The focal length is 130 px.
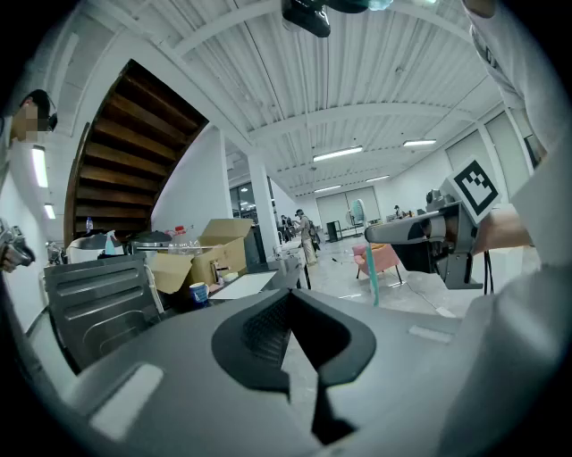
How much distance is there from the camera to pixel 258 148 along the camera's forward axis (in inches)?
88.83

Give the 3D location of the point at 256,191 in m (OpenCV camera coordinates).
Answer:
(-0.541, -0.601, 2.249)

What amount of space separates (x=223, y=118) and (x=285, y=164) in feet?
7.30

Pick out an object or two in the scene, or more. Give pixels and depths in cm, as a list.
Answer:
- cup (198, 292): 50.5 cm

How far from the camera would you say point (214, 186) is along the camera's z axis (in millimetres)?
1471

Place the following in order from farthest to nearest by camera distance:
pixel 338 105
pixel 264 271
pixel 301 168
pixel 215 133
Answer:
pixel 301 168 > pixel 338 105 > pixel 215 133 > pixel 264 271

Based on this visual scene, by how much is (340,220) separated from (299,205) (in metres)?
1.60

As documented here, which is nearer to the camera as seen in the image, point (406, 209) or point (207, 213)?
point (207, 213)

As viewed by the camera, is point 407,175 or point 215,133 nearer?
point 215,133

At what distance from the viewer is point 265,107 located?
153.4cm

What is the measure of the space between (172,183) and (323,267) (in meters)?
3.54

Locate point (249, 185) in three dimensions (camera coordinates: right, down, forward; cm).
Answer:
(-178.7, -190.8, 598.2)

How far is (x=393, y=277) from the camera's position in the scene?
1762 millimetres

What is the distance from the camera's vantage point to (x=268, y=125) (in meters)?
1.89

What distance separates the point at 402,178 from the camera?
414.6 centimetres

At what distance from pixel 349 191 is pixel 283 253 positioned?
4.06 metres

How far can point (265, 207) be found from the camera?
221.9 centimetres

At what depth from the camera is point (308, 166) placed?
11.751 ft
